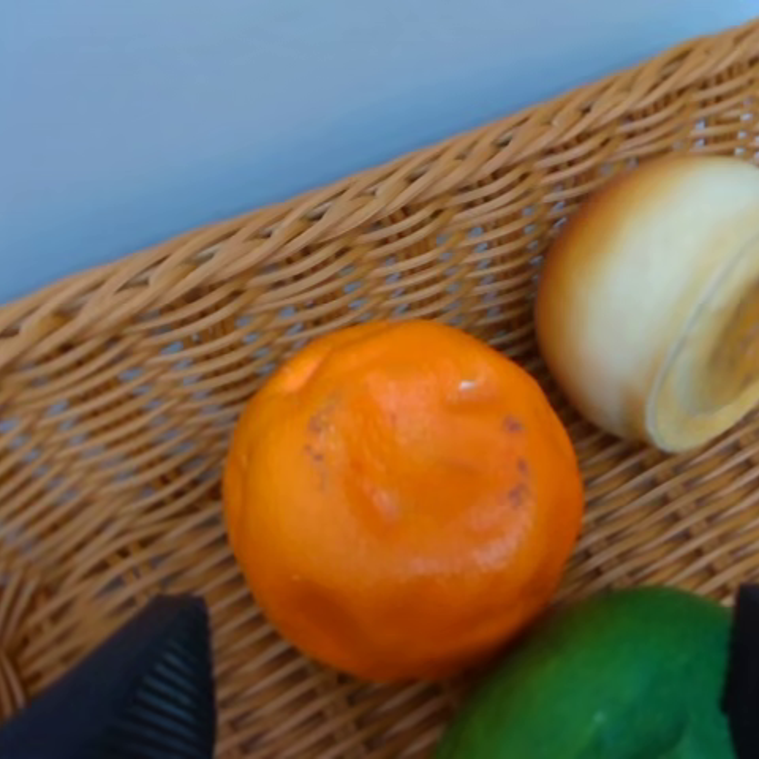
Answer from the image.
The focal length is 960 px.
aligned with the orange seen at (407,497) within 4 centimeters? Yes
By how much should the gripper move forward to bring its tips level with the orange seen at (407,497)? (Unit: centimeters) Around 5.1 centimeters
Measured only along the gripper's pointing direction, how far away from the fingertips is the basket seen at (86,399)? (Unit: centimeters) Around 8.0 centimeters
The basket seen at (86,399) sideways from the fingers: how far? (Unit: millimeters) Left: 77 millimeters
